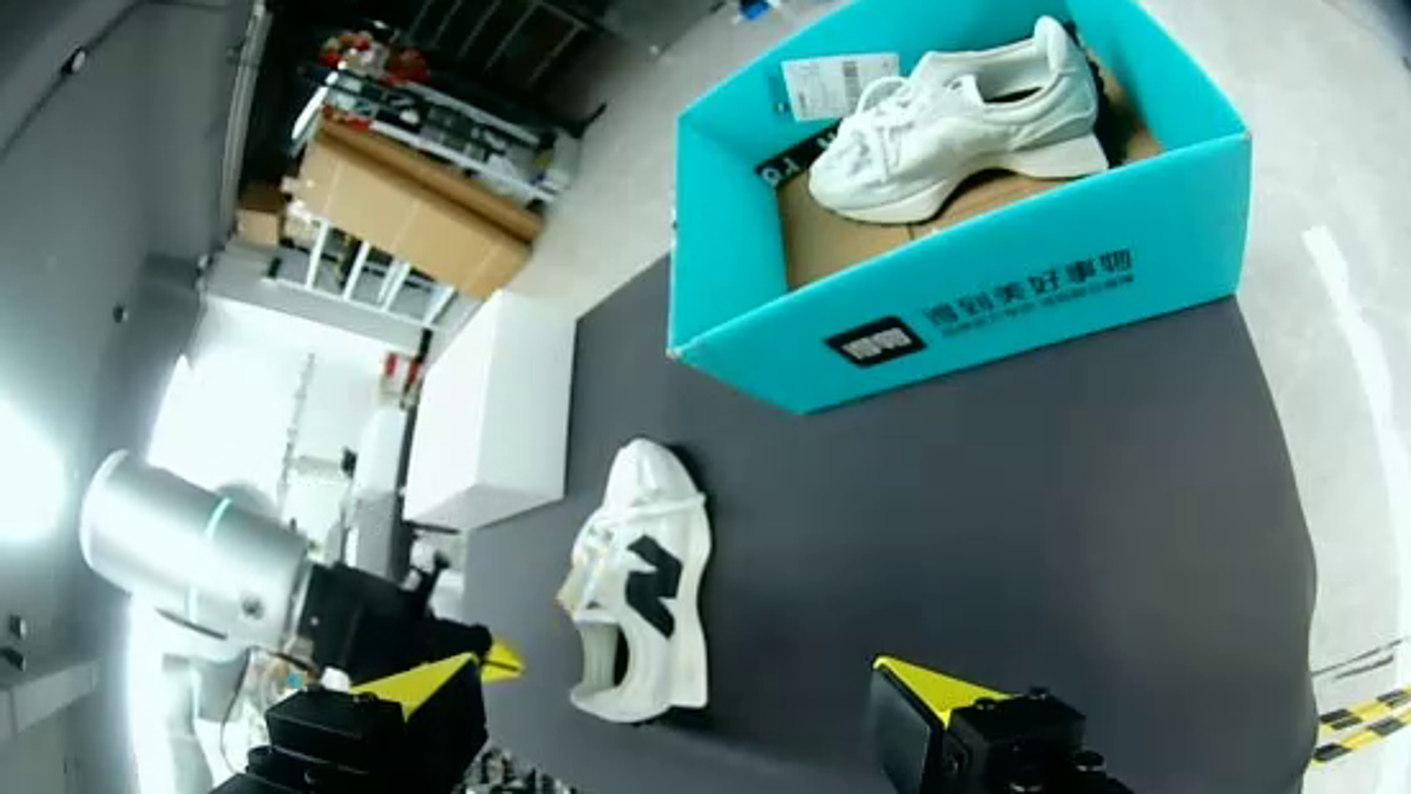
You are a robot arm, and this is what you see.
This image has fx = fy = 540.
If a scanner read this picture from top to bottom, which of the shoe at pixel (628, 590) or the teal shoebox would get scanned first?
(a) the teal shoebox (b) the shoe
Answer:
a
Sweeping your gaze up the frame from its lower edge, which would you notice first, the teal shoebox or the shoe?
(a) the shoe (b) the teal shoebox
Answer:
a
